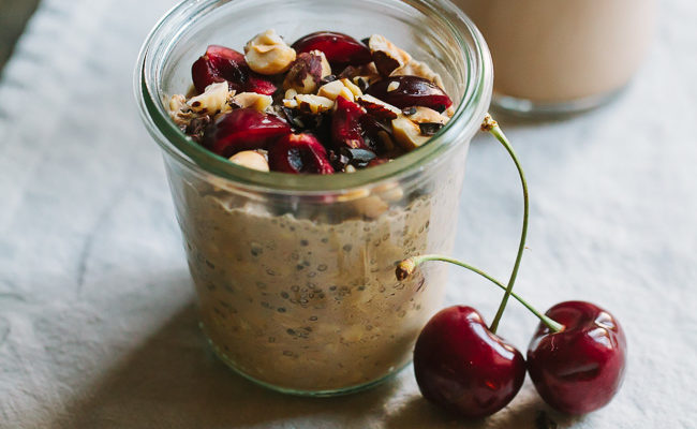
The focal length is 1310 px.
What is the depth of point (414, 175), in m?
0.273
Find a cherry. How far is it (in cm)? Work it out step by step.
Location: (553, 349)
Edges: (397, 278), (622, 376)
Apparent size = √((622 - 397)² + (376 - 278)²) = 245 px
Real size ≈ 5.7 cm
Depth = focal length · real size / apparent size = 1310 · 5.7 / 245 = 30.5 cm
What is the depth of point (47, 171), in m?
0.371
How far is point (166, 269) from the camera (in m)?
0.348
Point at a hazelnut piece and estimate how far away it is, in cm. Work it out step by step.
Location: (310, 103)
Edges: (283, 102), (332, 104)
Apparent size = √((332 - 283)² + (104 - 102)²) = 49 px
Real size ≈ 1.1 cm
Depth = focal length · real size / apparent size = 1310 · 1.1 / 49 = 29.4 cm
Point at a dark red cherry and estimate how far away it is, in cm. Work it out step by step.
Location: (578, 358)
Edges: (567, 412), (589, 302)
Apparent size = √((589 - 567)² + (412 - 302)²) = 112 px
Real size ≈ 2.6 cm
Depth = focal length · real size / apparent size = 1310 · 2.6 / 112 = 30.4 cm
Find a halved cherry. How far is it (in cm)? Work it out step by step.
Location: (243, 132)
Edges: (204, 139), (286, 123)
Apparent size = √((286 - 204)² + (139 - 123)²) = 84 px
Real size ≈ 1.8 cm
Depth = focal length · real size / apparent size = 1310 · 1.8 / 84 = 28.1 cm
